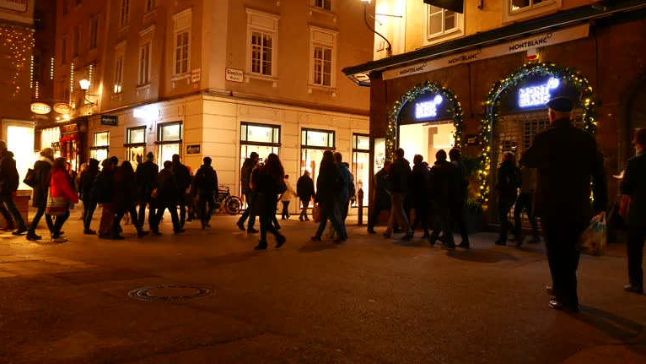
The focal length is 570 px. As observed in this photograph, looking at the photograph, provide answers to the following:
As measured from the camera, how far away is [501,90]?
13.8 m

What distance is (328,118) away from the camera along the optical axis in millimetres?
26496

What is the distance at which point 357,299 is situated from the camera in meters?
6.13

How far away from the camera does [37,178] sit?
11.8m

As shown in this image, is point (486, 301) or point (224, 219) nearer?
point (486, 301)

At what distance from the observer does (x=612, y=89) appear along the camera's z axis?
37.5 ft

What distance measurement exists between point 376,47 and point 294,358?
15.0 metres

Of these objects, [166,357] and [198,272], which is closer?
[166,357]

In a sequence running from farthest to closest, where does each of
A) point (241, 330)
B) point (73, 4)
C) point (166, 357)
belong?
1. point (73, 4)
2. point (241, 330)
3. point (166, 357)

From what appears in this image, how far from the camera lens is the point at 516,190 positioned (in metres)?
11.0

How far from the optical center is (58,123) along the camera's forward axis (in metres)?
37.2

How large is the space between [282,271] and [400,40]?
10.9m

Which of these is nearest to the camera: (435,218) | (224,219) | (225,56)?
(435,218)

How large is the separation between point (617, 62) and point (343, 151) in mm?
16462

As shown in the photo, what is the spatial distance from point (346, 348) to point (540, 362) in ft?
4.66

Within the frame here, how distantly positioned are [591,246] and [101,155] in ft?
98.9

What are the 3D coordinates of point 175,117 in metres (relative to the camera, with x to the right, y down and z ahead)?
(-6.30, -2.75, 24.40)

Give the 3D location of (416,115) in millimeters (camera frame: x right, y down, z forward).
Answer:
(2724, -1947, 16486)

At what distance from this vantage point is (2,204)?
12278mm

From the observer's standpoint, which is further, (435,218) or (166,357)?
(435,218)

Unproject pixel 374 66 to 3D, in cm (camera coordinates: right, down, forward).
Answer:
(158, -357, 1743)

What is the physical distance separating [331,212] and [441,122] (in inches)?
229

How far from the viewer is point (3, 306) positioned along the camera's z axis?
546 cm
